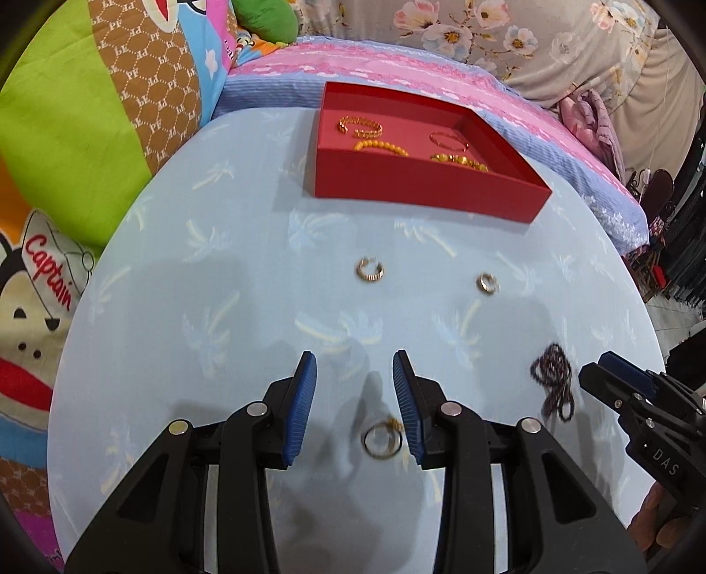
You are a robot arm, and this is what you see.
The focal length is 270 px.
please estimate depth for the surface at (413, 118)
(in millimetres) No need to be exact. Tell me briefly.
Maybe 366 mm.
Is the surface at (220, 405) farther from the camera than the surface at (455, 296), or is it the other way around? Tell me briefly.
I think the surface at (455, 296).
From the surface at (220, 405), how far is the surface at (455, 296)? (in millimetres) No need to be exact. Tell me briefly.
Around 165 mm, point to point.
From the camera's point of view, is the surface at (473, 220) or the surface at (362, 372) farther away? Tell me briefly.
The surface at (473, 220), by depth.
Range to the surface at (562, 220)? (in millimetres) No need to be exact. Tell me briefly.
Roughly 283 mm from the viewpoint.
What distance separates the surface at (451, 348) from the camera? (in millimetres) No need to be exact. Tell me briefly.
Roughly 160 mm.
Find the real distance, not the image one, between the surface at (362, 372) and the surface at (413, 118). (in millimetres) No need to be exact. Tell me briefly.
That's roughly 396 mm.
